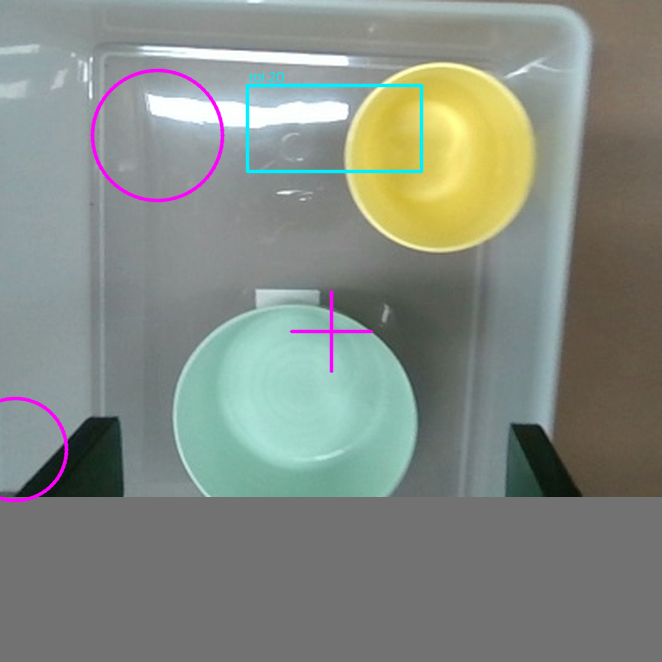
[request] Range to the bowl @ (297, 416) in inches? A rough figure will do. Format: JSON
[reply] {"result_in": 15}
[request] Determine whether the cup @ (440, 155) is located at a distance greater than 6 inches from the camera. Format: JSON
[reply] {"result": true}
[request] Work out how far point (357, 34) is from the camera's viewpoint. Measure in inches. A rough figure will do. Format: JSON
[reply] {"result_in": 11}
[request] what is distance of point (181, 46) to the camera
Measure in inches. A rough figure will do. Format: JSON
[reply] {"result_in": 13}
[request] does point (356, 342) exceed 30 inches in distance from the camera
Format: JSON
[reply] {"result": false}
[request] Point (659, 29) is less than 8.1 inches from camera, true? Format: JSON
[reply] {"result": false}
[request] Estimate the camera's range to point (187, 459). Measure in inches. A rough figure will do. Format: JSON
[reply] {"result_in": 13}
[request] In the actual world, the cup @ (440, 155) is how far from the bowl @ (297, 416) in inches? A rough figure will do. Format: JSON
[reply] {"result_in": 7}
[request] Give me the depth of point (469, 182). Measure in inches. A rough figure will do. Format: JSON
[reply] {"result_in": 13}
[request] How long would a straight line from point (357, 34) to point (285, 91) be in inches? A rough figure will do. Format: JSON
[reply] {"result_in": 3}
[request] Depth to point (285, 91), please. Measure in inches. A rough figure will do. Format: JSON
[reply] {"result_in": 14}
